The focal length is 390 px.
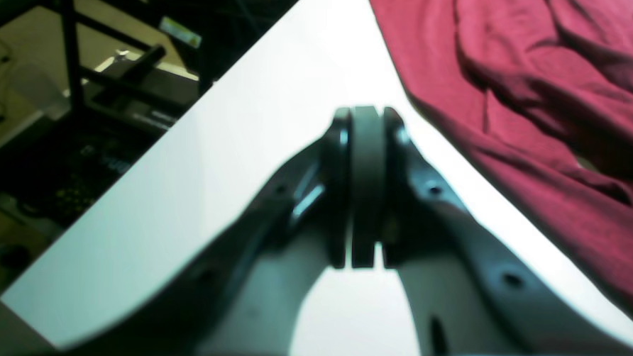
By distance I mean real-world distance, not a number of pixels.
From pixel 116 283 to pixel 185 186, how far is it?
0.279 ft

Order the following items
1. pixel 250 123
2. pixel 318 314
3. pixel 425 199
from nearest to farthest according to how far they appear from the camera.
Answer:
pixel 425 199 < pixel 318 314 < pixel 250 123

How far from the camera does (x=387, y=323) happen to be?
0.236 metres

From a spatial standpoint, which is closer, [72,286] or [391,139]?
[391,139]

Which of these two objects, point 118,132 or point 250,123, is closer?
point 250,123

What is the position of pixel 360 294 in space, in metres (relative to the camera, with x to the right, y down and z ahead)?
(0.029, 0.074, 0.249)

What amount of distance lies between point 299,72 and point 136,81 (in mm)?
932

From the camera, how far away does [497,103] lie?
1.027 ft

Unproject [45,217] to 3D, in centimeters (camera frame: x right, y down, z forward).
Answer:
(-58.3, 8.3, 90.7)

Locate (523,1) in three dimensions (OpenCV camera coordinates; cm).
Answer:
(22.5, -19.3, 38.7)

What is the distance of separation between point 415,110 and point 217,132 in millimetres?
182

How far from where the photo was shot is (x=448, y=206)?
76mm

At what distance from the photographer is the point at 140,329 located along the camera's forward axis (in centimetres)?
5.6

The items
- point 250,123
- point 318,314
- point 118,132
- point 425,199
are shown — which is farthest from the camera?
point 118,132

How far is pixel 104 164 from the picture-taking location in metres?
0.979

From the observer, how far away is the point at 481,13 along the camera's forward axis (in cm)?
39.1

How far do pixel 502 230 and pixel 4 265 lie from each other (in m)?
1.484

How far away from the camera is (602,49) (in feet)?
1.017

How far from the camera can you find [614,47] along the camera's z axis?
0.309 m

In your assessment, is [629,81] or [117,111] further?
[117,111]

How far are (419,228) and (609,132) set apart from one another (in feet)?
0.928

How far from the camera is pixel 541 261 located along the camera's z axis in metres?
0.238
